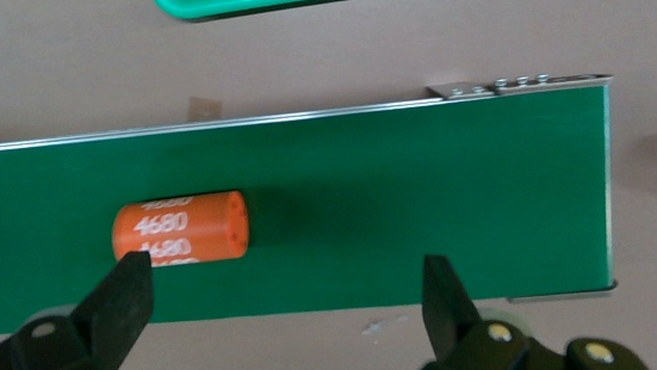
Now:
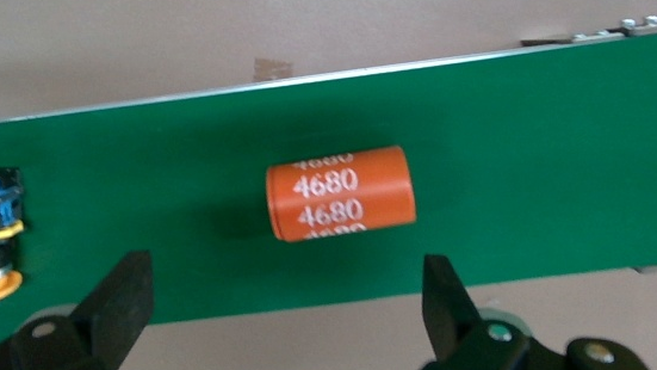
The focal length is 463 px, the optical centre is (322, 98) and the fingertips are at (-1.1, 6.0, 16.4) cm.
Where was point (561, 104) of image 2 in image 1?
[435, 153]
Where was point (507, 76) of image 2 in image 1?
[387, 129]
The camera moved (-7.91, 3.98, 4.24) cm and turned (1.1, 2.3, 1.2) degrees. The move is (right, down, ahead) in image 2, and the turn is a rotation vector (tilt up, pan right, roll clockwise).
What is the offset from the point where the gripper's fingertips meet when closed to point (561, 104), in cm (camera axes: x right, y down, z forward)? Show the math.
Same point in image 1: (435, 153)
Lens distortion: small
Corrected for the turn = (435, 153) rotated by (-1.1, -2.3, -1.2) degrees = (417, 159)
Disparity in x = 417 - 561 = -144 px
Pixels from centre = 417 - 322 = 95 px
Depth = (focal length · move right - pixels from centre · move ahead) / disparity = (463 · (-7.91) - 95 · 4.24) / (-144) = (-3662.33 - 402.8) / (-144) = -4065.13 / (-144) = 28.2 cm
Right of the camera = (x - centre x) · depth / focal length = (561 - 322) · 28.2 / 463 = 14.6 cm
Down from the camera = (y - centre y) · depth / focal length = (104 - 98) · 28.2 / 463 = 0.4 cm
Offset = (right, down, depth) - fingertips = (14.6, 0.4, 28.2) - (-1.1, 6.0, 16.4) = (15.7, -5.6, 11.8) cm
Between the fingers? no
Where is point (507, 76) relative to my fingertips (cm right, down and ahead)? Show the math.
Same point in image 1: (387, 129)
Lens distortion: small
Corrected for the turn = (387, 129) rotated by (-1.1, -2.3, -1.2) degrees = (369, 137)
Disparity in x = 369 - 507 = -138 px
Pixels from centre = 369 - 322 = 47 px
Depth = (focal length · move right - pixels from centre · move ahead) / disparity = (463 · (-7.91) - 47 · 4.24) / (-138) = (-3662.33 - 199.28) / (-138) = -3861.61 / (-138) = 28.0 cm
Right of the camera = (x - centre x) · depth / focal length = (507 - 322) · 28.0 / 463 = 11.2 cm
Down from the camera = (y - centre y) · depth / focal length = (76 - 98) · 28.0 / 463 = -1.3 cm
Offset = (right, down, depth) - fingertips = (11.2, -1.3, 28.0) - (-1.1, 6.0, 16.4) = (12.3, -7.3, 11.6) cm
Between the fingers? no
